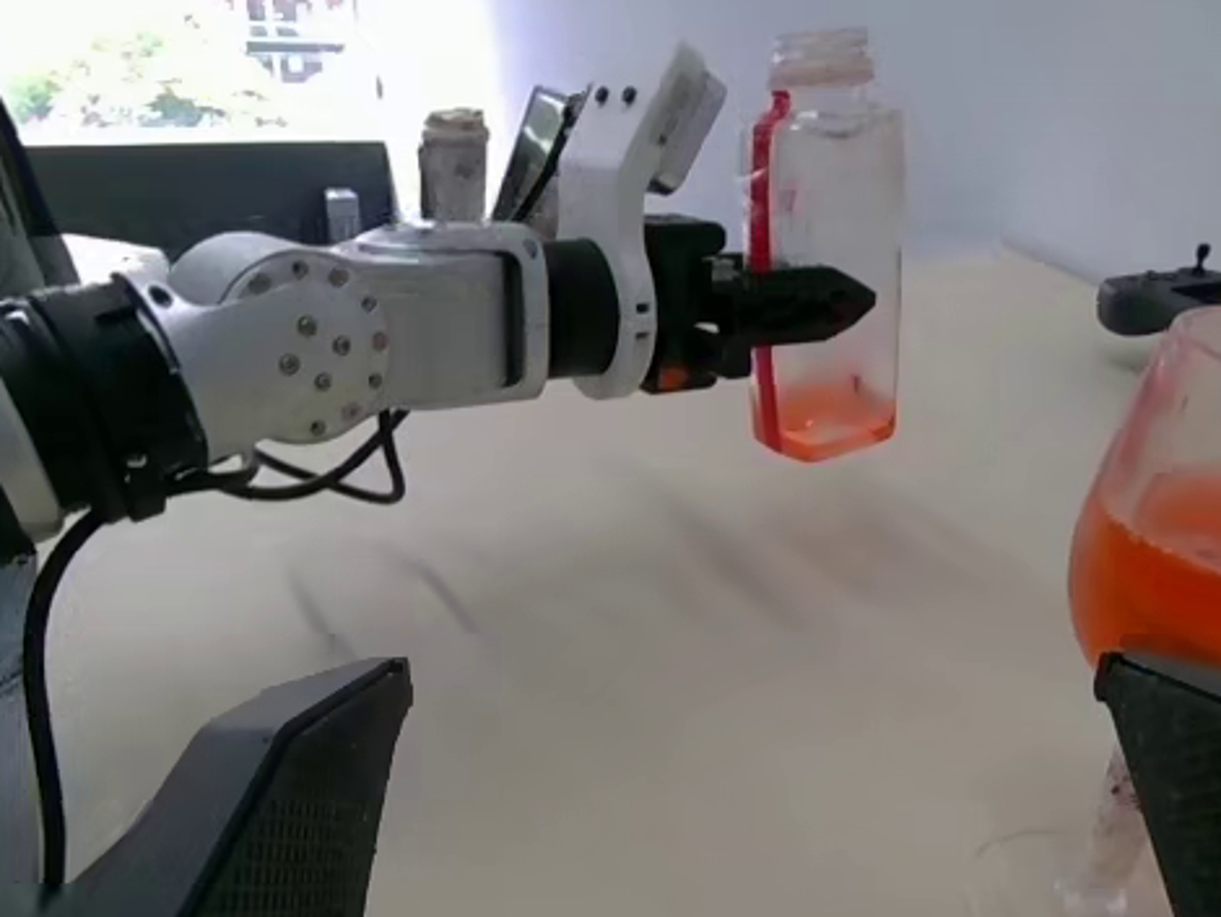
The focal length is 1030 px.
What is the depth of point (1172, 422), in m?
0.208
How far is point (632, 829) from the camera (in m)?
0.309
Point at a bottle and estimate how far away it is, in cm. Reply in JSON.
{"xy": [824, 242], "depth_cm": 36.7}
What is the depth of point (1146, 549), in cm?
21.7
